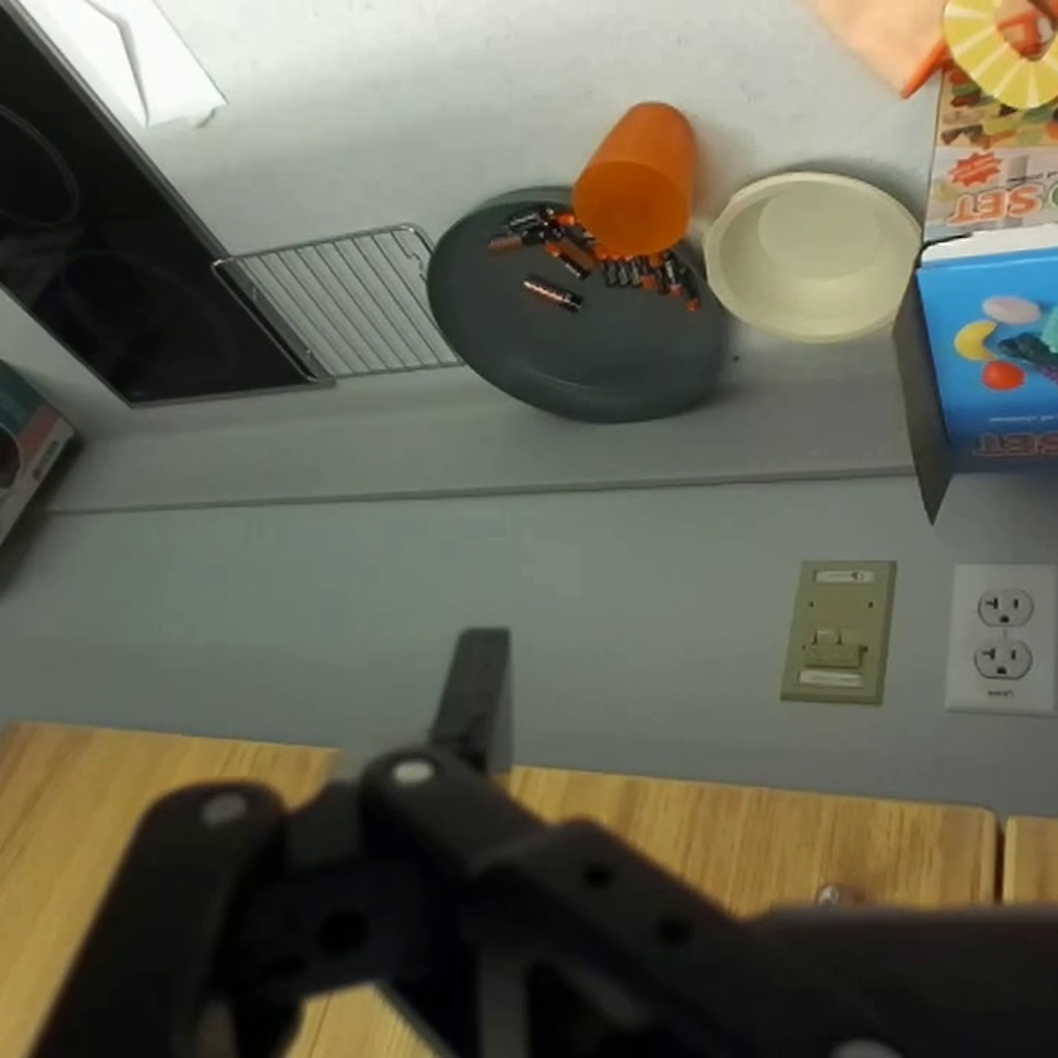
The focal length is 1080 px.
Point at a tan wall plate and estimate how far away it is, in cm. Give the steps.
Pixel: (838, 632)
Edge pixels: (791, 626), (889, 635)
Span in pixels = sqrt((889 - 791)**2 + (635 - 626)**2) = 98 px
Real span ~ 7.0 cm
Distance = focal length * real span / span in pixels = 1080 * 7.0 / 98 = 77.1 cm
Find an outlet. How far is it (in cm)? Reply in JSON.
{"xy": [1004, 641], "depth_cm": 71.9}
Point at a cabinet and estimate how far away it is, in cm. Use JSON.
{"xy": [36, 869], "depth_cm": 46.8}
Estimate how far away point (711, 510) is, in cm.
88.5
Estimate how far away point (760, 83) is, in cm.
70.3
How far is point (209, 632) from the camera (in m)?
1.06
